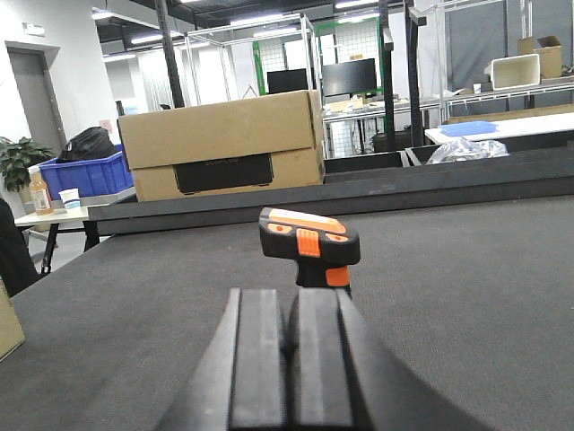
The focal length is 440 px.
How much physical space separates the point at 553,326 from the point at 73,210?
174.6 cm

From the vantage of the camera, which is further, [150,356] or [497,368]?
[150,356]

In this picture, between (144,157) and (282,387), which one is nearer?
(282,387)

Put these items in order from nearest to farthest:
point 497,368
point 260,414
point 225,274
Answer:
point 260,414
point 497,368
point 225,274

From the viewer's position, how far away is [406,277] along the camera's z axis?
68.5 centimetres

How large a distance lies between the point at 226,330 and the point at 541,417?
0.402 metres

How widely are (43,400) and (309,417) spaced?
56.3 centimetres

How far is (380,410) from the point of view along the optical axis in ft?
0.227

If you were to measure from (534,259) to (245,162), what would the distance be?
0.666 metres

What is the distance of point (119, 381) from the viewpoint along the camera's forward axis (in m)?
0.530

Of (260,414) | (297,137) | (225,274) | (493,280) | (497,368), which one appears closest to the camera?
(260,414)

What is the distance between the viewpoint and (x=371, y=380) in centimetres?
7.7

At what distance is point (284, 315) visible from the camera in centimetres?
60.2

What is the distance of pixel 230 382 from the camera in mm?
80

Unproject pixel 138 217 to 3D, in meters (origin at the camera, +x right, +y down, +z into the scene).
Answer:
(-0.384, 0.042, 1.154)

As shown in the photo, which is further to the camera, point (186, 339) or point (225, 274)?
point (225, 274)

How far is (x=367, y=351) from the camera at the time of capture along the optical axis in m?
0.086

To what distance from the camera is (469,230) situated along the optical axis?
2.719 feet

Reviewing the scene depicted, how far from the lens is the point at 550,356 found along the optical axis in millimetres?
458

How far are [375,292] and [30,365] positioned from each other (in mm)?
483

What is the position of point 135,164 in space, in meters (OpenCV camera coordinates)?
(-0.383, -0.094, 1.131)

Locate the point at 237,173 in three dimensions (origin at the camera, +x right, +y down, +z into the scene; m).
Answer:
(-0.124, -0.070, 1.111)

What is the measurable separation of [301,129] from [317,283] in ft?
2.153
